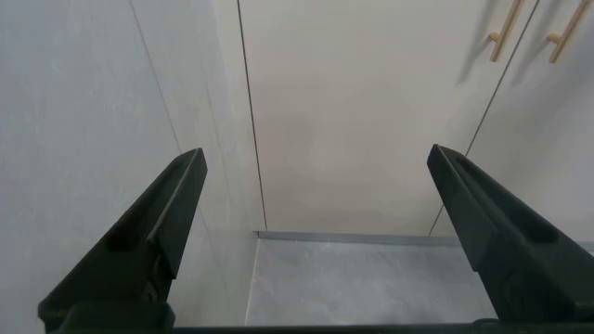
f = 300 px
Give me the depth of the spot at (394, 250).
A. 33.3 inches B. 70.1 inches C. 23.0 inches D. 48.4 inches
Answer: A. 33.3 inches
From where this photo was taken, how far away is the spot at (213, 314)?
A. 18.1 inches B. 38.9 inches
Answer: A. 18.1 inches
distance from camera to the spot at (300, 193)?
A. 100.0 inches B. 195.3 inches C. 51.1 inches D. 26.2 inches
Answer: D. 26.2 inches
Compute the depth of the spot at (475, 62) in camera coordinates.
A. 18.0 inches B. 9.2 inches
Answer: A. 18.0 inches
